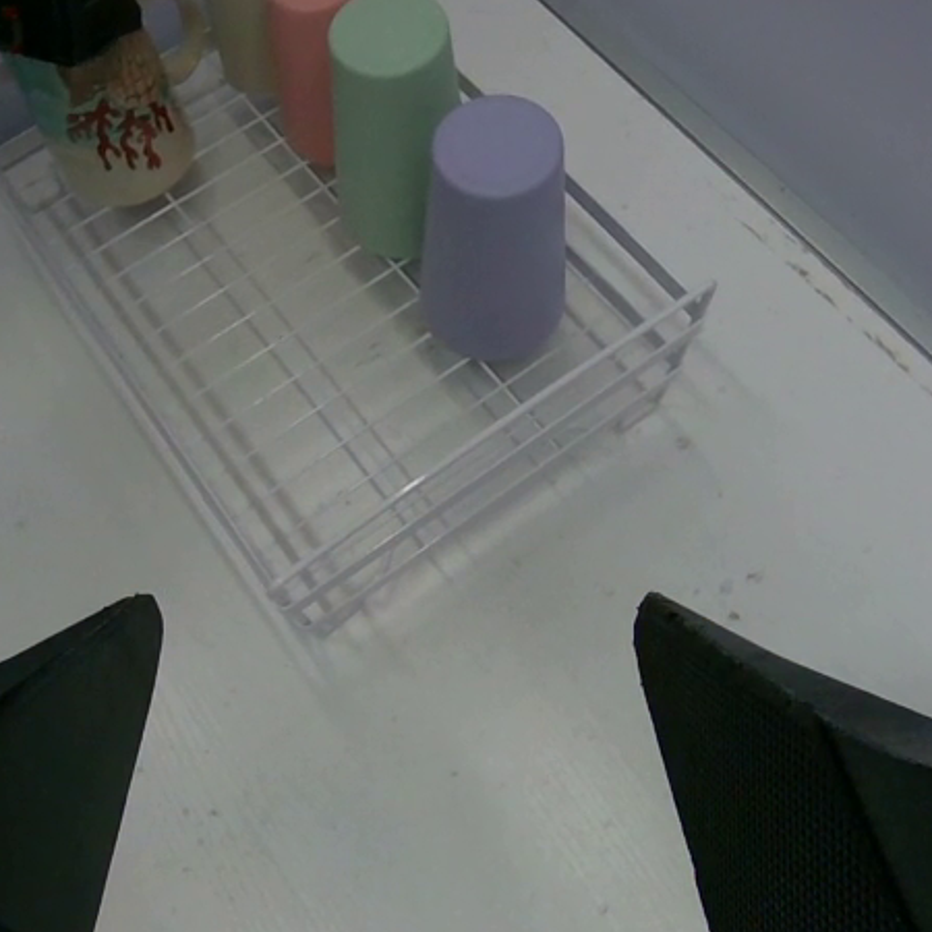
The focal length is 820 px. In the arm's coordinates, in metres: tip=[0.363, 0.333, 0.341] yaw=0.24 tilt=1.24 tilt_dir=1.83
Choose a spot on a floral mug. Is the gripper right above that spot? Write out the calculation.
Floral mug: at (125, 123)
Going straight down, the gripper lands at: (437, 738)
Gap right in the picture ≈ -0.175 m
Gap up in the picture ≈ 0.341 m
Picture right, in the arm's axes = (cos(yaw), sin(yaw)) = (cos(0.24), sin(0.24)) = (0.971, 0.238)
Picture up, in the arm's axes = (-sin(yaw), cos(yaw)) = (-0.238, 0.971)
Move = gap right * picture right + gap up * picture up = -0.175 * (0.971, 0.238) + 0.341 * (-0.238, 0.971) = (-0.251, 0.289) m
Goal = tip + move = (0.363, 0.333) + (-0.251, 0.289) = (0.112, 0.622) m
Distance to move = sqrt((-0.251)^2 + 0.289^2) = 0.383 m
Lined up (within 0.02 m)? 0.383 >= 0.02, so no
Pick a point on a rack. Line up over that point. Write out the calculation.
Rack: at (342, 423)
Going straight down, the gripper lands at: (437, 738)
Gap right in the picture ≈ -0.057 m
Gap up in the picture ≈ 0.192 m
Picture right, in the arm's axes = (cos(yaw), sin(yaw)) = (cos(0.24), sin(0.24)) = (0.971, 0.238)
Picture up, in the arm's axes = (-sin(yaw), cos(yaw)) = (-0.238, 0.971)
Move = gap right * picture right + gap up * picture up = -0.057 * (0.971, 0.238) + 0.192 * (-0.238, 0.971) = (-0.101, 0.173) m
Goal = tip + move = (0.363, 0.333) + (-0.101, 0.173) = (0.262, 0.506) m
Distance to move = sqrt((-0.101)^2 + 0.173^2) = 0.200 m
Lined up before moving (within 0.02 m)? 0.200 >= 0.02, so no
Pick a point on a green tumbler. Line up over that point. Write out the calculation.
Green tumbler: at (394, 112)
Going straight down, the gripper lands at: (437, 738)
Gap right in the picture ≈ -0.012 m
Gap up in the picture ≈ 0.289 m
Picture right, in the arm's axes = (cos(yaw), sin(yaw)) = (cos(0.24), sin(0.24)) = (0.971, 0.238)
Picture up, in the arm's axes = (-sin(yaw), cos(yaw)) = (-0.238, 0.971)
Move = gap right * picture right + gap up * picture up = -0.012 * (0.971, 0.238) + 0.289 * (-0.238, 0.971) = (-0.080, 0.278) m
Goal = tip + move = (0.363, 0.333) + (-0.080, 0.278) = (0.283, 0.611) m
Distance to move = sqrt((-0.080)^2 + 0.278^2) = 0.289 m
Lined up before moving (within 0.02 m)? 0.289 >= 0.02, so no
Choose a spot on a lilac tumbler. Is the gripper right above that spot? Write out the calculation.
Lilac tumbler: at (496, 226)
Going straight down, the gripper lands at: (437, 738)
Gap right in the picture ≈ 0.035 m
Gap up in the picture ≈ 0.214 m
Picture right, in the arm's axes = (cos(yaw), sin(yaw)) = (cos(0.24), sin(0.24)) = (0.971, 0.238)
Picture up, in the arm's axes = (-sin(yaw), cos(yaw)) = (-0.238, 0.971)
Move = gap right * picture right + gap up * picture up = 0.035 * (0.971, 0.238) + 0.214 * (-0.238, 0.971) = (-0.017, 0.216) m
Goal = tip + move = (0.363, 0.333) + (-0.017, 0.216) = (0.346, 0.549) m
Distance to move = sqrt((-0.017)^2 + 0.216^2) = 0.217 m
Lined up (within 0.02 m)? 0.217 >= 0.02, so no
